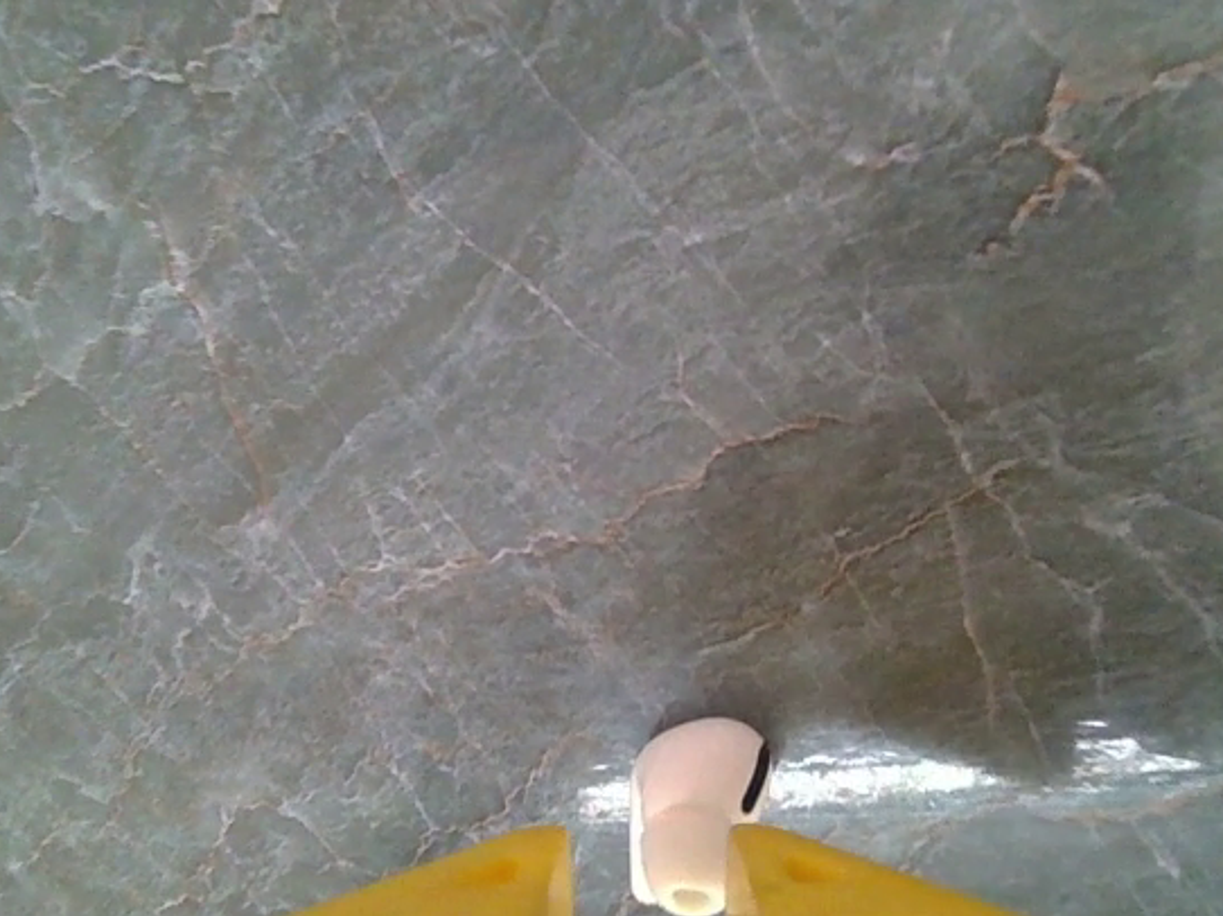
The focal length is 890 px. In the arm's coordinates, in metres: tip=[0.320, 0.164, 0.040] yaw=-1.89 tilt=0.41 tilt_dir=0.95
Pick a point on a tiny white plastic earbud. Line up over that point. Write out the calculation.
Tiny white plastic earbud: pixel (700, 777)
Going straight down, the gripper lands at: (677, 821)
Gap right in the picture: about 0.001 m
Gap up in the picture: about 0.003 m
Picture right, in the arm's axes = (cos(yaw), sin(yaw)) = (cos(-1.89), sin(-1.89)) = (-0.314, -0.949)
Picture up, in the arm's axes = (-sin(yaw), cos(yaw)) = (0.949, -0.314)
Move = gap right * picture right + gap up * picture up = 0.001 * (-0.314, -0.949) + 0.003 * (0.949, -0.314) = (0.003, -0.002) m
New position = tip + move = (0.320, 0.164) + (0.003, -0.002) = (0.323, 0.162) m
Length of the move = sqrt(0.003^2 + (-0.002)^2) = 0.004 m
Lined up before moving (within 0.02 m)? 0.004 < 0.02, so yes
